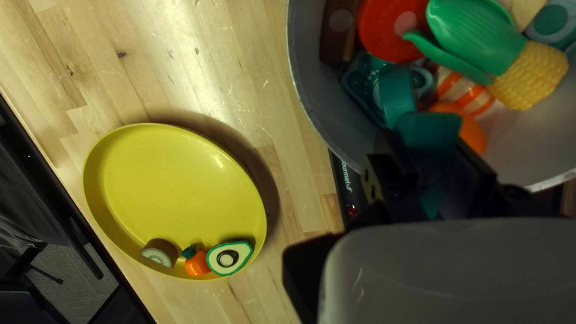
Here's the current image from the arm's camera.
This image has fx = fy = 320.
1. What depth would a depth sensor at the camera report for the point at column 377, row 126? I need it in inches. Roughly is fine. Just the number.
9
2. Estimate the extra distance from the camera to the point at column 90, row 196 compared with the red slice at column 382, row 27. I need it in inches. Roughly is fine. Just the number.
10
3. Can you tell me whether the pot at column 315, row 112 or the point at column 506, row 282 is closer to the camera?
point at column 506, row 282
